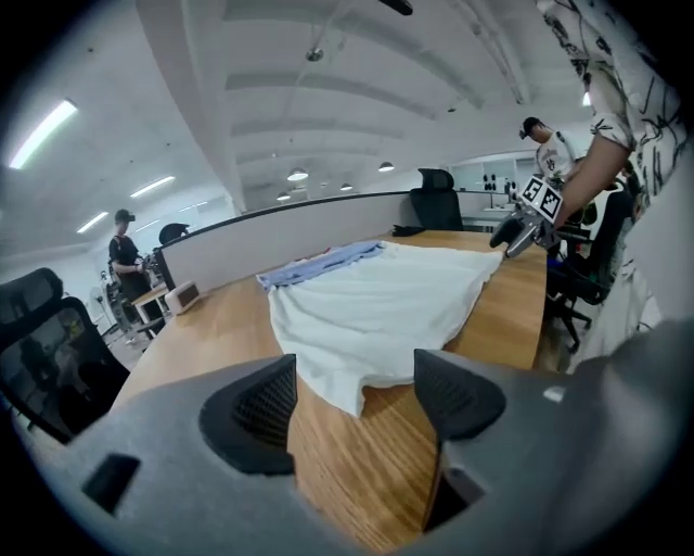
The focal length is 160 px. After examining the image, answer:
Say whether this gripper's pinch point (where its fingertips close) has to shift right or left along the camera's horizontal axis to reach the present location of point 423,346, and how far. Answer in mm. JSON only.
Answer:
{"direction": "right", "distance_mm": 65}

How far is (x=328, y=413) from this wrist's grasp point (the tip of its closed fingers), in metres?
0.07

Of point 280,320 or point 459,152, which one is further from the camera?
point 459,152

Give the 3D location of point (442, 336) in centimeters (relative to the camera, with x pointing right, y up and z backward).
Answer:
(9.9, -6.8, -16.3)

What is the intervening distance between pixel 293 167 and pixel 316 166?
3.273 ft

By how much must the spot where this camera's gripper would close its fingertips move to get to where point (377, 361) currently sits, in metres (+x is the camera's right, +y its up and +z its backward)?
(0.017, -0.033, -0.043)

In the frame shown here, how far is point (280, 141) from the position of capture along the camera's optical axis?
3.68 meters

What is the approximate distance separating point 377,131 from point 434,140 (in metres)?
1.91

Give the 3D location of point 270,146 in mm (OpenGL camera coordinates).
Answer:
(-2372, 3716, -3717)

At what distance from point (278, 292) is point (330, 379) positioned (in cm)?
29.4

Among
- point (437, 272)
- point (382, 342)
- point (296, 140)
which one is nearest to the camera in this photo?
point (382, 342)

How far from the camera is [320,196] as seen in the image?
6.54 meters

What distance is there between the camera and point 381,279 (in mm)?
350

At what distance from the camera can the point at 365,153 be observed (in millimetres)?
5795

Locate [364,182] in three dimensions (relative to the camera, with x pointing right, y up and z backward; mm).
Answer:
(545, 4226, -6953)

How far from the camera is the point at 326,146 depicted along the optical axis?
4638 millimetres

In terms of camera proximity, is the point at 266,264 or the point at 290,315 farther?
the point at 266,264

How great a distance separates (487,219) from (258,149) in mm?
5553

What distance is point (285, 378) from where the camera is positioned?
0.235 ft

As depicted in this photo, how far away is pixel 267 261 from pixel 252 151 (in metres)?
5.19

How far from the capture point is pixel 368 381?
0.13 m

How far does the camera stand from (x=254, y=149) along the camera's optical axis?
3543 millimetres

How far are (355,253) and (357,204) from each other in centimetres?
43.8

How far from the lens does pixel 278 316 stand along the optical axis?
27.1cm

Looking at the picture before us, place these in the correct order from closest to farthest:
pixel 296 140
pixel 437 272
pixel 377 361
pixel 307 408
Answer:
pixel 307 408
pixel 377 361
pixel 437 272
pixel 296 140

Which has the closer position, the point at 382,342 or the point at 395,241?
the point at 382,342

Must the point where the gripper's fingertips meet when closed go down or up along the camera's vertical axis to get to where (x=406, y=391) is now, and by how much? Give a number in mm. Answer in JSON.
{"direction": "down", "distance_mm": 50}
